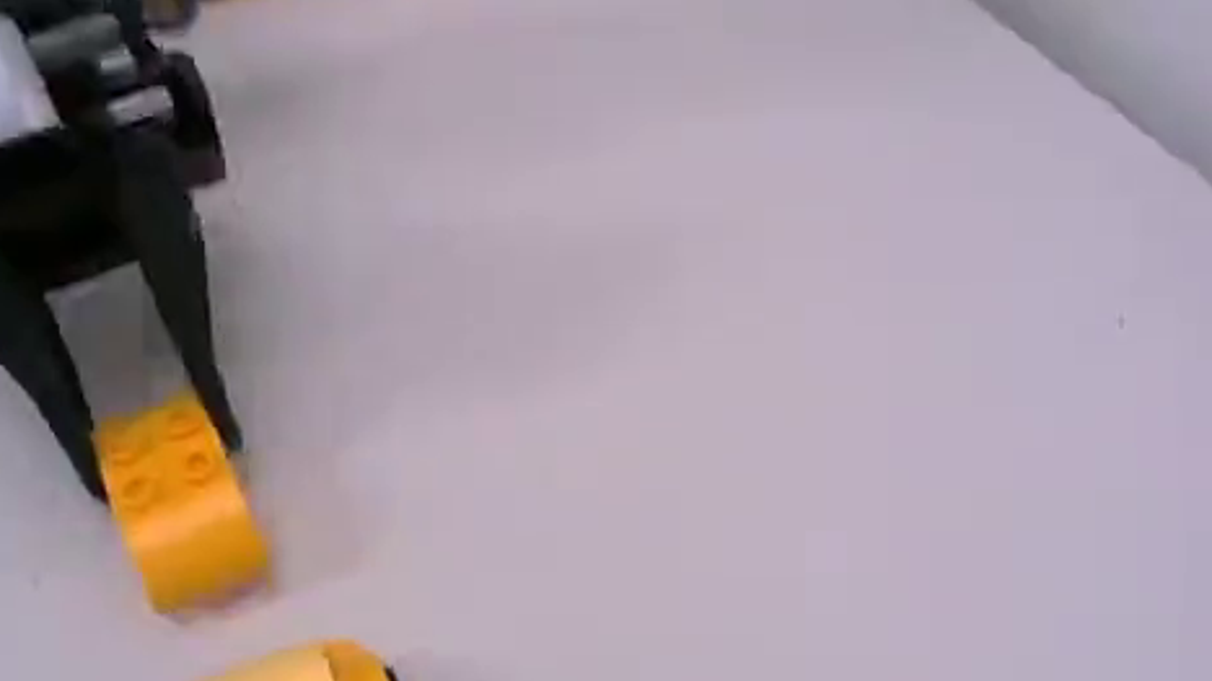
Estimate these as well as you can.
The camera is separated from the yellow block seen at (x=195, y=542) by 0.262 metres.
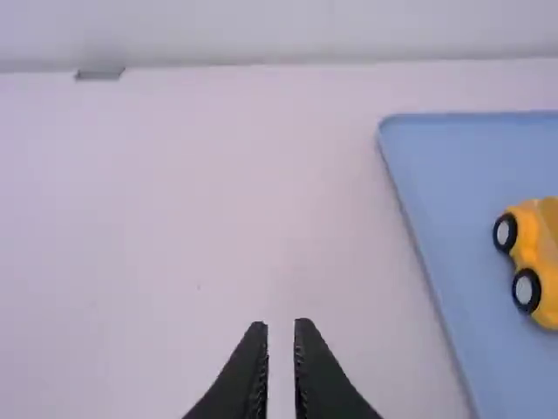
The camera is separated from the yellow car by 0.235 metres.
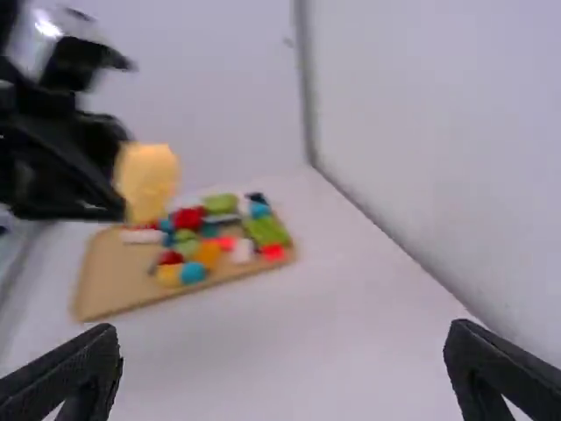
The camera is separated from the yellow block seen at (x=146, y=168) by 0.213 metres.
